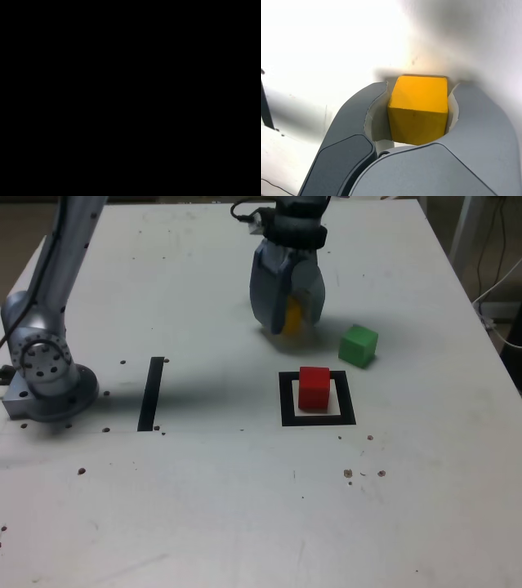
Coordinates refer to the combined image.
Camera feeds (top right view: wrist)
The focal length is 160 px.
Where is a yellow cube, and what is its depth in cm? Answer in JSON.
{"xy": [419, 108], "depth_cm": 10.3}
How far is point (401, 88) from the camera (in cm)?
12.3
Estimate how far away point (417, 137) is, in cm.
11.5
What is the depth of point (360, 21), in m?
0.124
